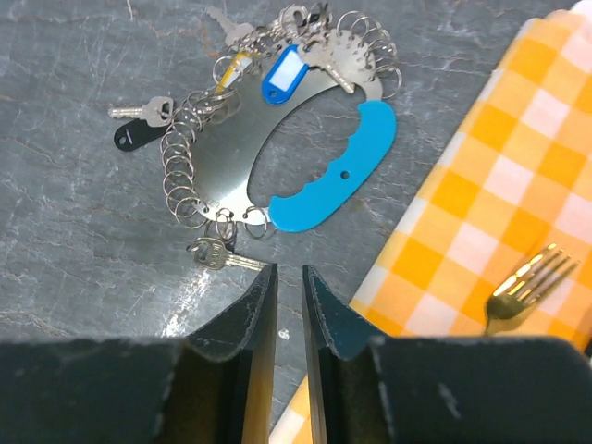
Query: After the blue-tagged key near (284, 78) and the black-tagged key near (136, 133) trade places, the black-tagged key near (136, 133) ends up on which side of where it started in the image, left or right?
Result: Right.
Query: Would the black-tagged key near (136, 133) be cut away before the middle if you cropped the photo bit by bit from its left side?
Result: Yes.
